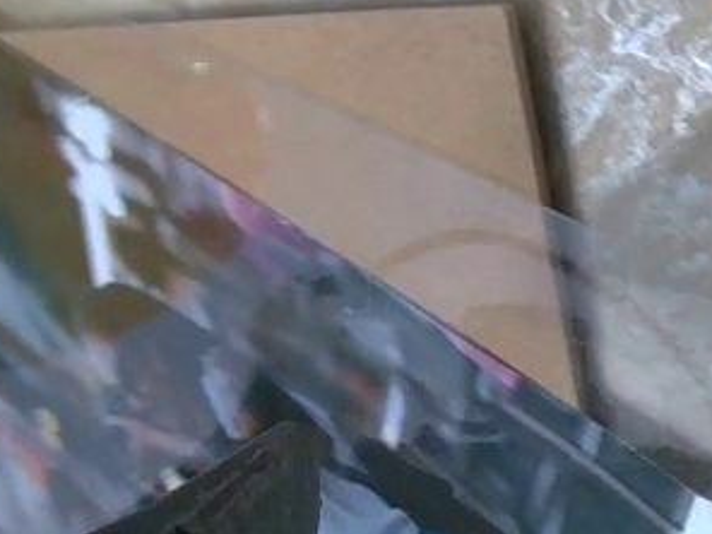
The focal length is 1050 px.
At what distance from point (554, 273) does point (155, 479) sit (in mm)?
179

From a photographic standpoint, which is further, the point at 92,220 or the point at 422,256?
the point at 92,220

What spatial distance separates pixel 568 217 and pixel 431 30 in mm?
34

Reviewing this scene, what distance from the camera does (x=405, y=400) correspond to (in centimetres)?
20.3

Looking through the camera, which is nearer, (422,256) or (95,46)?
(422,256)

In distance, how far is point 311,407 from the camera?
0.755 ft

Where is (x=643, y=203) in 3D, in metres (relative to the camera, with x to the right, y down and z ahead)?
(0.041, -0.009, 0.147)

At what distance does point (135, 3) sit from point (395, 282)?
79 millimetres

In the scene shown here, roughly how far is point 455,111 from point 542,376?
1.81 inches

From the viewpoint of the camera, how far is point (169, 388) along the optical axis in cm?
27.3

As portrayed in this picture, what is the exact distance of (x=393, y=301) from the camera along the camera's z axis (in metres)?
0.192

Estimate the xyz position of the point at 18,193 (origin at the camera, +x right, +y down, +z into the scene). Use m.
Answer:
(-0.081, -0.017, 0.283)

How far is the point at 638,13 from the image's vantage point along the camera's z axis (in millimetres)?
136

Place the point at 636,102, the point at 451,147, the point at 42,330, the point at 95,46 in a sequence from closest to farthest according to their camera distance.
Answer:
the point at 636,102
the point at 451,147
the point at 95,46
the point at 42,330

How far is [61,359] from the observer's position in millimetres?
313

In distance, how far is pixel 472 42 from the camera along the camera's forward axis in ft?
0.498

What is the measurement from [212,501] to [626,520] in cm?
8.4

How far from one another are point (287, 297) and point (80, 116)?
0.212 ft

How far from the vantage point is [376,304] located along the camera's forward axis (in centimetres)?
19.7

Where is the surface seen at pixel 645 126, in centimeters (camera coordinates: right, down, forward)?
(4.0, -2.0, 14.2)

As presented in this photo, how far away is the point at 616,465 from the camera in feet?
0.547

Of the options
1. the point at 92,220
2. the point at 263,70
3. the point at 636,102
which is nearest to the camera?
the point at 636,102

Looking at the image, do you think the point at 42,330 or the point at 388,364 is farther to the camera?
the point at 42,330
